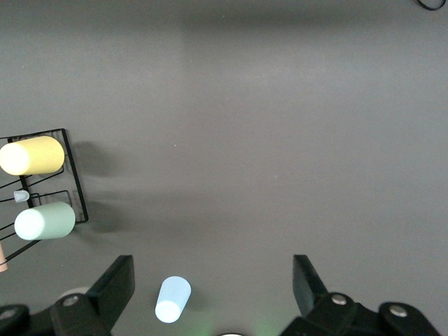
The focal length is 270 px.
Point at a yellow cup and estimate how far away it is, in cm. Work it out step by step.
Pixel: (35, 155)
Opposite edges: (30, 138), (33, 174)
Size in pixels = √((33 - 30)² + (174 - 138)²) = 36 px
True size ≈ 6.6 cm
Distance from the camera = focal length × true size / size in pixels = 270 × 6.6 / 36 = 49.5 cm
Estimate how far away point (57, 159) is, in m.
0.54
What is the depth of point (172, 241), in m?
0.66
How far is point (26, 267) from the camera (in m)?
0.69
